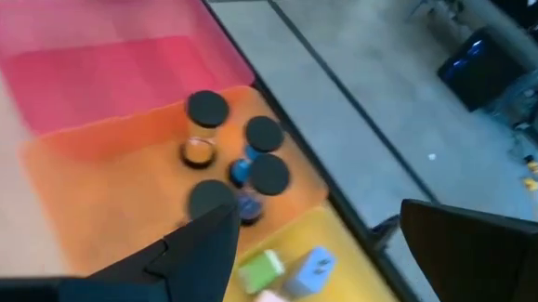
The real-world width of the blue cube is close to 0.031 m.
The estimated depth of the blue cube from the camera is 0.312 m.
